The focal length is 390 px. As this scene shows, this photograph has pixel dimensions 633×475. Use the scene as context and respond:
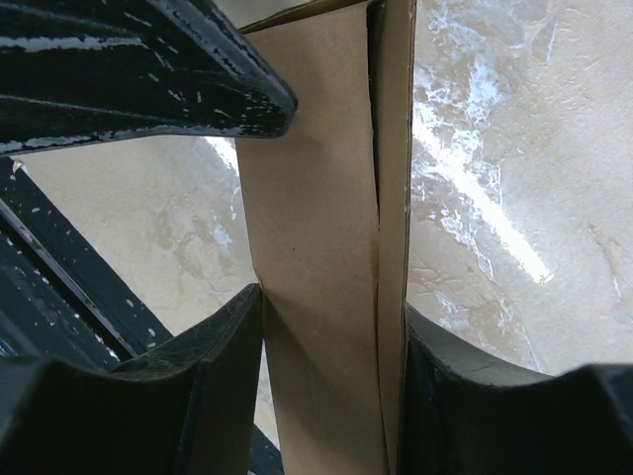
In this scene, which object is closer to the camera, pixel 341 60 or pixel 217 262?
pixel 341 60

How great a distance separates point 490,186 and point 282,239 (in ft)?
0.455

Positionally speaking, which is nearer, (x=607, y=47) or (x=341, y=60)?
(x=341, y=60)

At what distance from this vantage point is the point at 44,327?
266 millimetres

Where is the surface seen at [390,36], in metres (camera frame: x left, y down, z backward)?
(-0.016, -0.051, -0.095)

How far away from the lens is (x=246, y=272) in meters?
0.241

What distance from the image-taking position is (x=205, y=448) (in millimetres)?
72

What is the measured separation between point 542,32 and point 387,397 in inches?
7.69

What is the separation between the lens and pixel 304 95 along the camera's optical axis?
110 millimetres

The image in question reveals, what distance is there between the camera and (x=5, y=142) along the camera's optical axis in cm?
7.3

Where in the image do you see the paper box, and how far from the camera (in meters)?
[316,248], 0.121 meters

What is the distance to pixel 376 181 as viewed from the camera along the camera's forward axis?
0.110 metres

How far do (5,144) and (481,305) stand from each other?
22.1 cm

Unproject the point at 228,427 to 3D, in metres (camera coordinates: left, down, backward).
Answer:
(0.022, 0.041, -0.087)

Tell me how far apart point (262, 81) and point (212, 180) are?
164 millimetres

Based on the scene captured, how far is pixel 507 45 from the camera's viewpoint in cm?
19.9

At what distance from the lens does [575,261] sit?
0.697 ft
